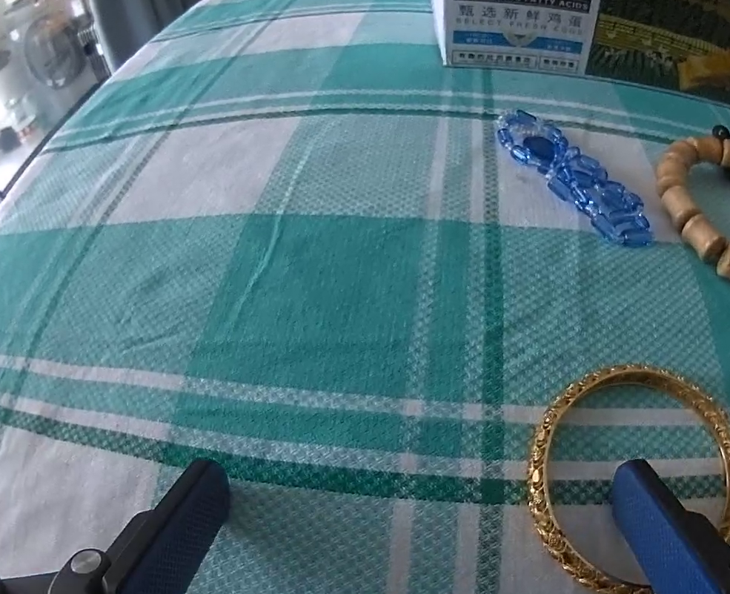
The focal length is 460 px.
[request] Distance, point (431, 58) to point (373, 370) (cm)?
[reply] 20.9 cm
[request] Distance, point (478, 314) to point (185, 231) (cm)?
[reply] 11.7 cm
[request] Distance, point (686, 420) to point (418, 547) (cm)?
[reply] 8.5 cm
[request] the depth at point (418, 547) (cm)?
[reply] Its depth is about 9.6 cm.
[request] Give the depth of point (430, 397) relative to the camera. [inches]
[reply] 4.7 in.
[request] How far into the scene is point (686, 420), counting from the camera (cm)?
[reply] The camera is 10.5 cm from point (686, 420).
